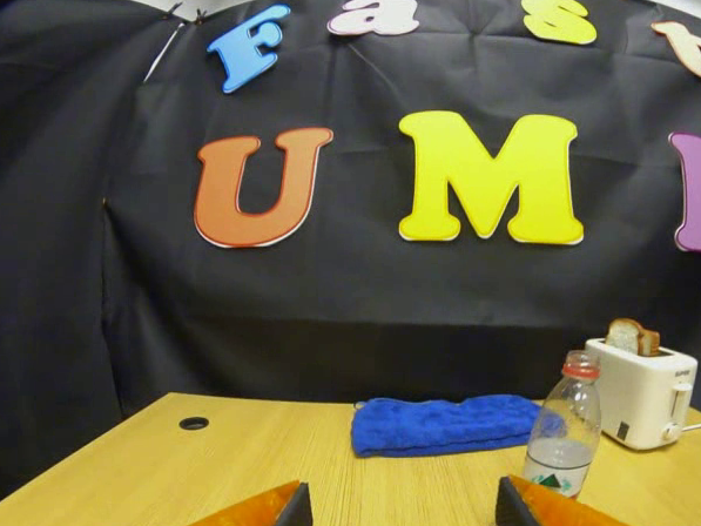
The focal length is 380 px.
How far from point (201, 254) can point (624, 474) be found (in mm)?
863

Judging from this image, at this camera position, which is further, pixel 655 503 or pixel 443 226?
pixel 443 226

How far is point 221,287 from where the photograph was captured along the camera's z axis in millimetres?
730

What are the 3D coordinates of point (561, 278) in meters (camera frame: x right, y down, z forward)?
(0.378, 0.020, 0.600)

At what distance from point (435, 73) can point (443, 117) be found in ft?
0.480

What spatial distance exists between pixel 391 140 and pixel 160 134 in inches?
23.34

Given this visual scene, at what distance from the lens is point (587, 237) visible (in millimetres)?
599

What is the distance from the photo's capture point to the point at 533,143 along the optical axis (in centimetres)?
64.7

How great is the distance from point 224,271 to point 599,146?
2.663 ft

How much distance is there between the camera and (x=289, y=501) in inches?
4.30

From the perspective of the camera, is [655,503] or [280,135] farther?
[280,135]

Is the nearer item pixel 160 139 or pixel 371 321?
pixel 371 321

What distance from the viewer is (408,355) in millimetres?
643

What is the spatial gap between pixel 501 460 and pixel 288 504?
1.427 feet

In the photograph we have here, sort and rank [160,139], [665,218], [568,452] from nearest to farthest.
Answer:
[568,452] → [665,218] → [160,139]

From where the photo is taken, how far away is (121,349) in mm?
765

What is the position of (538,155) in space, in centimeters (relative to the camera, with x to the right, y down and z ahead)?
(34.9, -25.4, 64.2)

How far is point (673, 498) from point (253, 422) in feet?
2.151

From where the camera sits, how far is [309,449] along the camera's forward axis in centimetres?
48.6

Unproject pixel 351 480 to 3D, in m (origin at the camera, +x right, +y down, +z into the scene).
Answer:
(-0.007, 0.303, 0.392)

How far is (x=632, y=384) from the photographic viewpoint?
0.394 meters

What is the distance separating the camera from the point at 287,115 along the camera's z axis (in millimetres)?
800

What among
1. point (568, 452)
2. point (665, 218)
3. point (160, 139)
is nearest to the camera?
point (568, 452)
